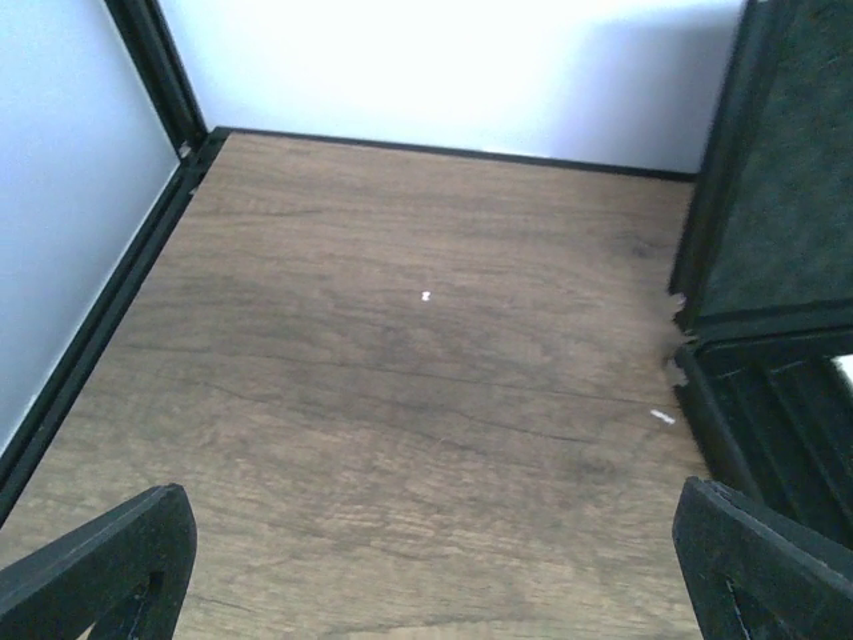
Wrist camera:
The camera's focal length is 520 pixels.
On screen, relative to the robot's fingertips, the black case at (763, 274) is higher.
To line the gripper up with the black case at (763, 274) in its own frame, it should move 20.5 centimetres right and 3.5 centimetres down.
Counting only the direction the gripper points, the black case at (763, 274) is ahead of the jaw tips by 23.4 centimetres.
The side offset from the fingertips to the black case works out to 20.5 centimetres right.
